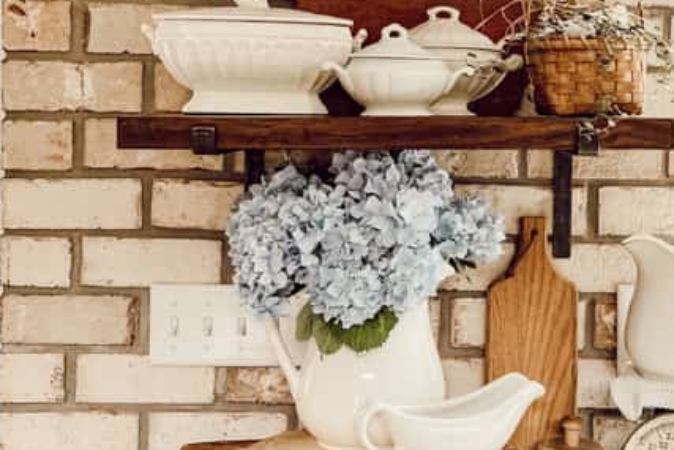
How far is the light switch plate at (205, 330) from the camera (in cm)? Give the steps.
Endpoints: (148, 331), (270, 331)
Real size: about 17.7 cm
Size in pixels = 270 - 148 = 122 px
Focal length: about 1050 px
Depth = focal length * real size / size in pixels = 1050 * 17.7 / 122 = 152.3 cm
